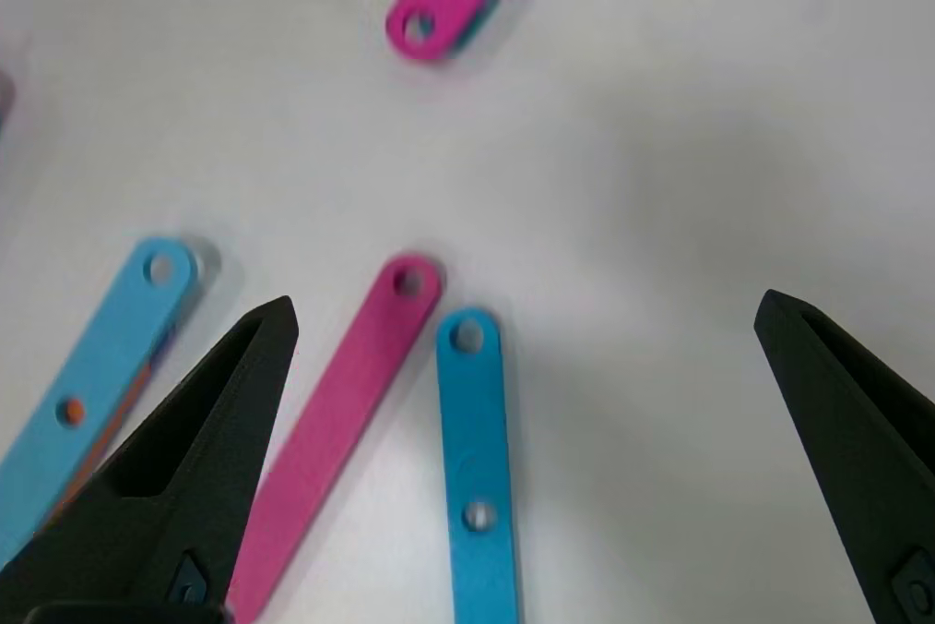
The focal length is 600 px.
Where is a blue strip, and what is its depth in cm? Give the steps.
Location: (481, 550)
Opposite edges: (446, 486), (510, 481)
Size in the image = √((510 − 446)² + (486 − 481)²) = 64 px
Physical size ≈ 1.8 cm
Distance from the camera = focal length × physical size / size in the image = 600 × 1.8 / 64 = 16.9 cm
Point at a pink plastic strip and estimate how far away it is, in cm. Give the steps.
Location: (428, 44)
Opposite edges: (386, 30), (466, 30)
Size in the image = 466 − 386 = 80 px
Physical size ≈ 2.3 cm
Distance from the camera = focal length × physical size / size in the image = 600 × 2.3 / 80 = 17.2 cm
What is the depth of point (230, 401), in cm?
9.4
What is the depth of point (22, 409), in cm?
19.0
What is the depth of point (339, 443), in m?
0.173
